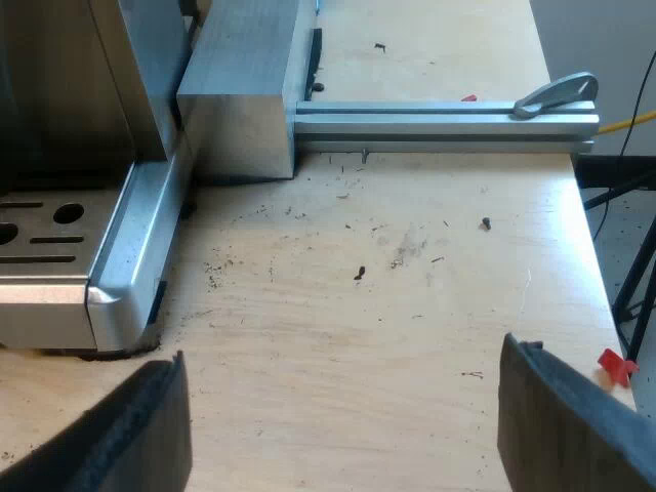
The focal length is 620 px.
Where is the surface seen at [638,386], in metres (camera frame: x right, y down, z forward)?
(0.579, 0.250, 1.215)

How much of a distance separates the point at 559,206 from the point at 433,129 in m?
0.12

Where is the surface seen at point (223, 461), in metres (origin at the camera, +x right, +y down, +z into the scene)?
(-0.063, 0.114, 0.351)

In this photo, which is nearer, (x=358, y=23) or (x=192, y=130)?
(x=192, y=130)

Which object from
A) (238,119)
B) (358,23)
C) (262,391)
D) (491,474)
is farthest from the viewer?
(358,23)

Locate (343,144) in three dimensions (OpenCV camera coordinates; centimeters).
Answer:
(0.6, -9.5, 52.3)

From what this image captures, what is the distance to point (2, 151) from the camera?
44.7 centimetres

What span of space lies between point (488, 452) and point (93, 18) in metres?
0.34

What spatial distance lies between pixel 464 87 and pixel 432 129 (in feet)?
0.33

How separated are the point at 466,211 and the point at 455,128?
0.245ft

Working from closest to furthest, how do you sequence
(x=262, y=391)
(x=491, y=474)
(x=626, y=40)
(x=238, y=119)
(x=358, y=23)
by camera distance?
(x=491, y=474) → (x=262, y=391) → (x=238, y=119) → (x=358, y=23) → (x=626, y=40)

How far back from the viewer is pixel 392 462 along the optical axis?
346 mm

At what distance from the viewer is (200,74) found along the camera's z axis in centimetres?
46.8

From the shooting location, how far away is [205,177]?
0.51 metres

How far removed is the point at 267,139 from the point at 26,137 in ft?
0.55

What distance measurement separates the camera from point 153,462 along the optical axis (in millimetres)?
91

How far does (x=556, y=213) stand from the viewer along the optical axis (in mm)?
468

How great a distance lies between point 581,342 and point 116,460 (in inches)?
14.25

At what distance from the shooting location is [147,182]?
0.43 m

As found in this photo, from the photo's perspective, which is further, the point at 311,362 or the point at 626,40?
the point at 626,40

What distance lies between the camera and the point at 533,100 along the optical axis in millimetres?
494

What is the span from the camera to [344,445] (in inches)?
13.95

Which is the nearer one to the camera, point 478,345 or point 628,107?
point 478,345
